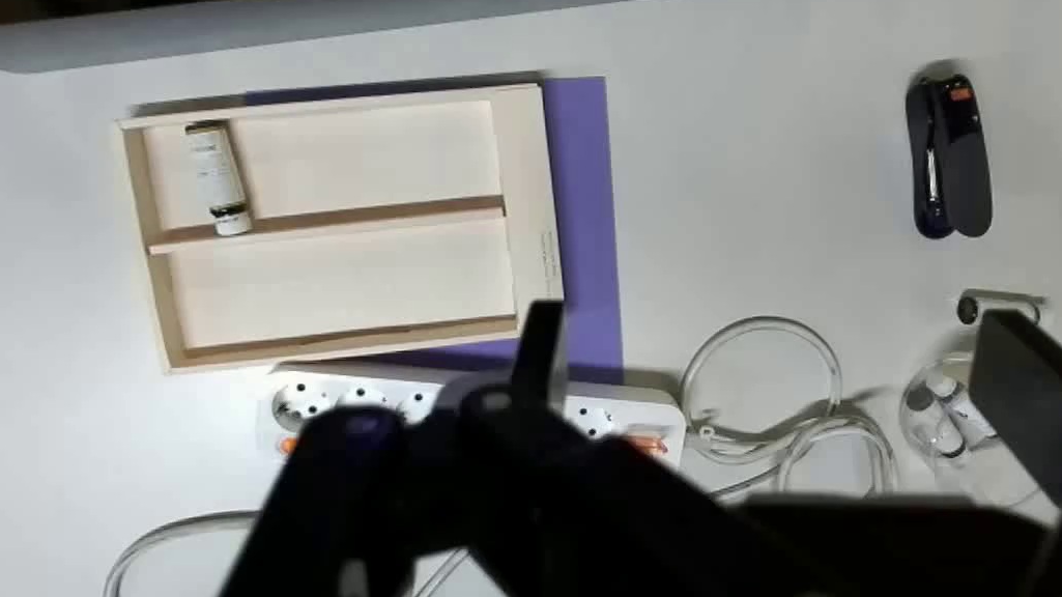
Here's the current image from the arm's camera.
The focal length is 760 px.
To pick up the stapler at (947,147), how wide is it across? Answer: 5.6 cm
What is the longest measurement of the stapler at (947,147)? Answer: 11.6 cm
